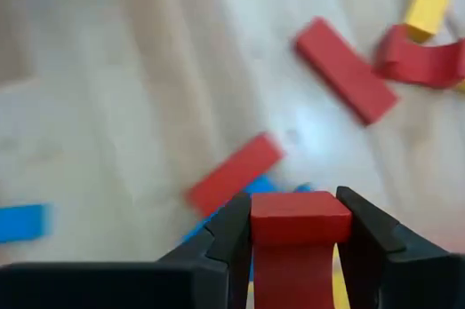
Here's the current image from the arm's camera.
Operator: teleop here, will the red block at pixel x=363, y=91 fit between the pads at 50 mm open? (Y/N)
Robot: Y.
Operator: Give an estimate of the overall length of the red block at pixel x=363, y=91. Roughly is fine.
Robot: 89 mm.
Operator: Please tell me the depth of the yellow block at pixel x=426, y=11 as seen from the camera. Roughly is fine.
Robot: 221 mm.
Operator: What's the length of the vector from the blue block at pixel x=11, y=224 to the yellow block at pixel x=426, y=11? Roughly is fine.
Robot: 353 mm.
